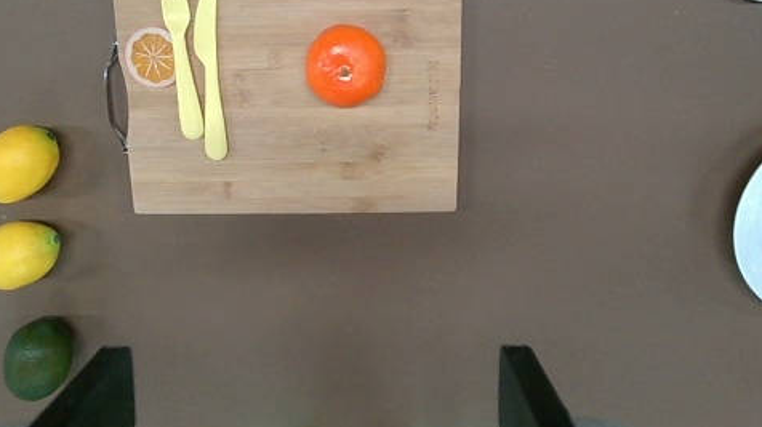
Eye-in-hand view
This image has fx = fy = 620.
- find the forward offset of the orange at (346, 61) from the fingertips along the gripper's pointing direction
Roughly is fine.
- 39 cm
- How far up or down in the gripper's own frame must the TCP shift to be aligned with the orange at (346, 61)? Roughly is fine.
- 8 cm up
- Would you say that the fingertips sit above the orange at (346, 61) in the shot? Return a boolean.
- false
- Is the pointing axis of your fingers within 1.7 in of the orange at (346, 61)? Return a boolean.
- false
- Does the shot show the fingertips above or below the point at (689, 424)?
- above
